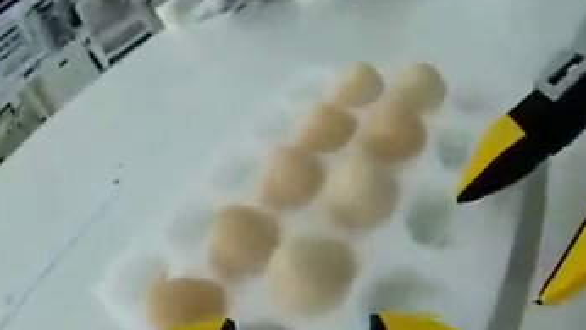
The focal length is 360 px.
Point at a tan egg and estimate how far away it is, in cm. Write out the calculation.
Location: (244, 234)
Opposite edges: (229, 280), (253, 209)
Apparent size = √((253 - 229)² + (280 - 209)²) = 75 px
Real size ≈ 4.2 cm
Depth = focal length · real size / apparent size = 360 · 4.2 / 75 = 20.2 cm
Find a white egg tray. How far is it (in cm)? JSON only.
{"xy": [437, 259], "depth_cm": 15.9}
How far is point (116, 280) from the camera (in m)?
0.217
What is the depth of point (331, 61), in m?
0.419
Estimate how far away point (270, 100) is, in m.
0.331
